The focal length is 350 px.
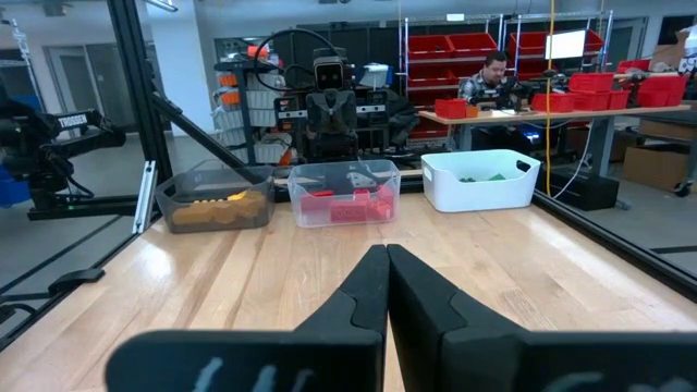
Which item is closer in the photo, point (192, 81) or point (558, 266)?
point (558, 266)

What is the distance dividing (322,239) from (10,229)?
3497mm

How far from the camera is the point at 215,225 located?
59.1cm

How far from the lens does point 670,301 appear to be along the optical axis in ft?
1.177

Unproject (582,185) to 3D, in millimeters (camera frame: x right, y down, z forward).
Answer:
(1717, -98, 2600)

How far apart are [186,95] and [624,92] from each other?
4150 millimetres

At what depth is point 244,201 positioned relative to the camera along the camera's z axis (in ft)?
1.918

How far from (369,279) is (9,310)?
511 mm

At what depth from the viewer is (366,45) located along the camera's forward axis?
12.326ft

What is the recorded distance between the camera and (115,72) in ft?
12.869

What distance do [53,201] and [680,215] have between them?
10.983 ft

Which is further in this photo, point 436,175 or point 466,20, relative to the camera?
point 466,20

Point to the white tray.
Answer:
(479, 180)

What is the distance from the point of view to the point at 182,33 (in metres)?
3.933

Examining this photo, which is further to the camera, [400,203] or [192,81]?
[192,81]

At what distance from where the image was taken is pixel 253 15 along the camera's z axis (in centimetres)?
394.5

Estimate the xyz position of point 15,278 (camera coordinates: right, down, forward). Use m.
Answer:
(-1.975, 0.468, 2.069)

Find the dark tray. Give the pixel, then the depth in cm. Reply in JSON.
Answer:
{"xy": [214, 205], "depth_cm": 58.3}

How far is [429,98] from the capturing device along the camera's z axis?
12.779 ft
